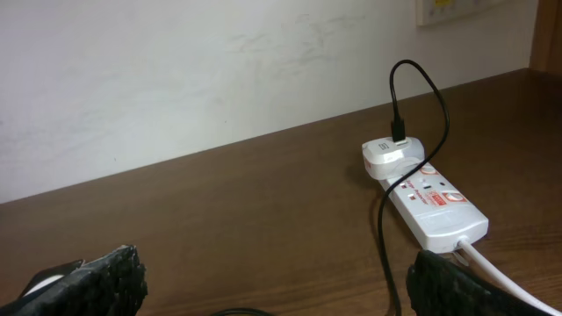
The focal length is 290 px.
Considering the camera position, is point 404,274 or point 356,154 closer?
point 404,274

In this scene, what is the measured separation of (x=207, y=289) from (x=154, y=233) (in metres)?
0.157

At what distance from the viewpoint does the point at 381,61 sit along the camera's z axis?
0.586 metres

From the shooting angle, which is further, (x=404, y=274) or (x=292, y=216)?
(x=292, y=216)

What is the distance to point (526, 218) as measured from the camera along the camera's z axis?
0.946ft

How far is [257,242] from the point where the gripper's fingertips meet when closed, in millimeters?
266

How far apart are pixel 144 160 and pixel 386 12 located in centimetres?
59.3

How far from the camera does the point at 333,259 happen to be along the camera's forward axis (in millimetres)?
302

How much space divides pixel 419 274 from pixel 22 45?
71.2 cm

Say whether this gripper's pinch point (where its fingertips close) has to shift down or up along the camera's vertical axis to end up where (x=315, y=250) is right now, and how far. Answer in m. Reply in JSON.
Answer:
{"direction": "down", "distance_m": 0.070}

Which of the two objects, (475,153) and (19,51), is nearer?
(475,153)

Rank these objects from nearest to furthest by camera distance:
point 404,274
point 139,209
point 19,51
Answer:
1. point 404,274
2. point 139,209
3. point 19,51

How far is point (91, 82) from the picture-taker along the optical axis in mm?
556

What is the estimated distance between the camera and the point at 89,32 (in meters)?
0.518

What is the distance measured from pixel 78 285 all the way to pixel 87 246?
1.476ft

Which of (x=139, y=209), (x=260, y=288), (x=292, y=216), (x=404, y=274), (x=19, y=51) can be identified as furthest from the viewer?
(x=19, y=51)

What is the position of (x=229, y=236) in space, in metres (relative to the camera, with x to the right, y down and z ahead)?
(-0.064, 0.104, 0.372)

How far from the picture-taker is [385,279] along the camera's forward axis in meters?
0.267

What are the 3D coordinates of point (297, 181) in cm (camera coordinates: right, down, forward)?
(3.0, 3.8, 44.8)

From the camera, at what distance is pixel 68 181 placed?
2.129 feet

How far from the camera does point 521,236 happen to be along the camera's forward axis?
0.893 ft

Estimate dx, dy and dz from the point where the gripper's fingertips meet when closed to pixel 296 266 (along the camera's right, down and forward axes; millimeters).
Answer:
(20, 83, 211)

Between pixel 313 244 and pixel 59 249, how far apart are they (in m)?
0.402

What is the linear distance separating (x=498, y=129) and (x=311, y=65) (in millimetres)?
340

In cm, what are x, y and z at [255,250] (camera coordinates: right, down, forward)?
(-2.8, 11.2, 34.1)

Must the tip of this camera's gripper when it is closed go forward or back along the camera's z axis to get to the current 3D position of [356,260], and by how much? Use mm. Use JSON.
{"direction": "forward", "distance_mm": 199}

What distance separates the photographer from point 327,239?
12.95 inches
